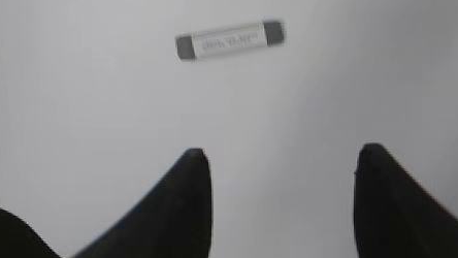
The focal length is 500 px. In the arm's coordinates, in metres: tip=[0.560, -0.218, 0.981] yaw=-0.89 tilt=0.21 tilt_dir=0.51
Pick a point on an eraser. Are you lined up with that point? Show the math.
Eraser: at (230, 41)
Where the gripper would land: (269, 49)
Gap right in the picture ~ -0.023 m
Gap up in the picture ~ 0.006 m
Picture right, in the arm's axes = (cos(yaw), sin(yaw)) = (cos(-0.89), sin(-0.89)) = (0.629, -0.777)
Picture up, in the arm's axes = (-sin(yaw), cos(yaw)) = (0.777, 0.629)
Move = gap right * picture right + gap up * picture up = -0.023 * (0.629, -0.777) + 0.006 * (0.777, 0.629) = (-0.010, 0.022) m
New position = tip + move = (0.560, -0.218) + (-0.010, 0.022) = (0.550, -0.196) m
Length of the move = sqrt((-0.010)**2 + 0.022**2) = 0.024 m
Lined up (within 0.02 m)? 0.024 >= 0.02, so no
